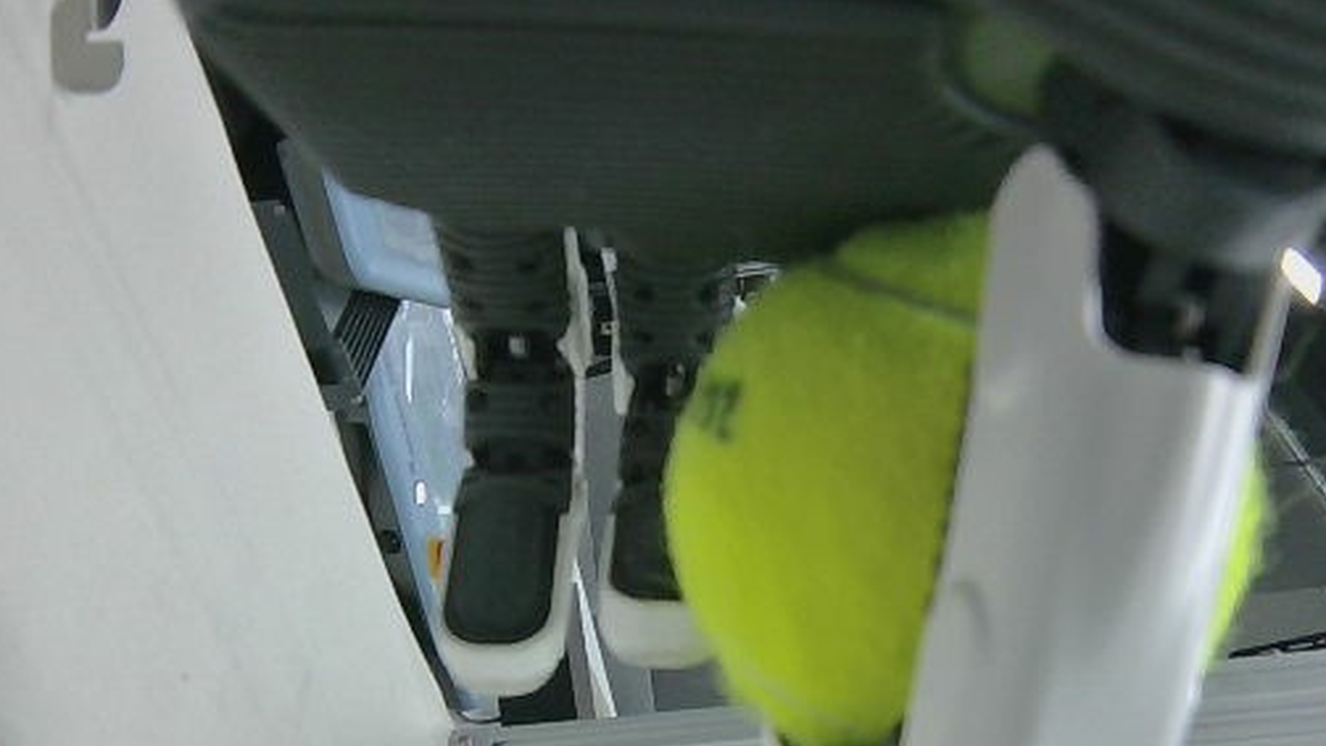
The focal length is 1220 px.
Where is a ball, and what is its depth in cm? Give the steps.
Position in the image: (855, 528)
Edges: (769, 727), (849, 238)
Apparent size = √((849 − 769)² + (727 − 238)²) = 496 px
Real size ≈ 4.3 cm
Depth = focal length × real size / apparent size = 1220 × 4.3 / 496 = 10.6 cm
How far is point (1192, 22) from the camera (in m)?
0.061
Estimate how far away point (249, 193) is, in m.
0.551
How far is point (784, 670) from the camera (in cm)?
10.4
